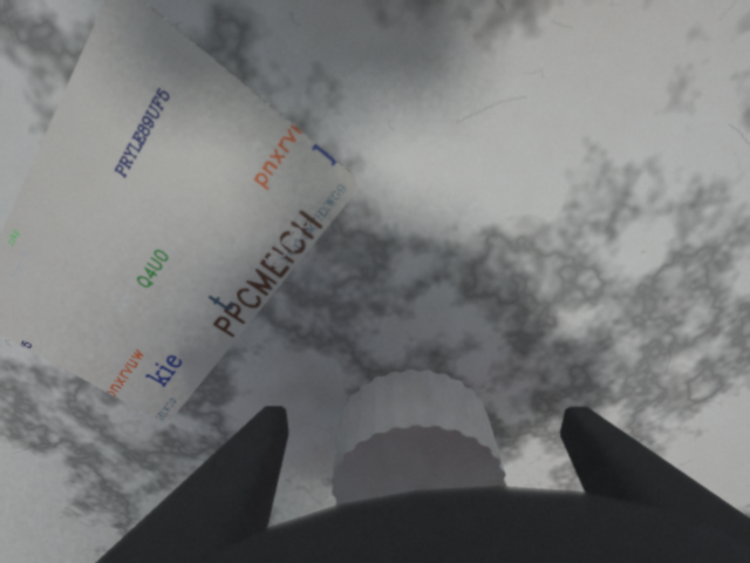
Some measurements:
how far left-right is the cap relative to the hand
0.3 centimeters to the left.
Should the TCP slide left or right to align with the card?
Left.
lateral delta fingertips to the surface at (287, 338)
3.3 centimeters to the left.
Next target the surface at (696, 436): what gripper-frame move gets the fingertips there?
7.6 centimeters to the right, 1.5 centimeters down, 1.1 centimeters forward.
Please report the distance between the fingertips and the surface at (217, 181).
Approximately 7.1 centimeters.
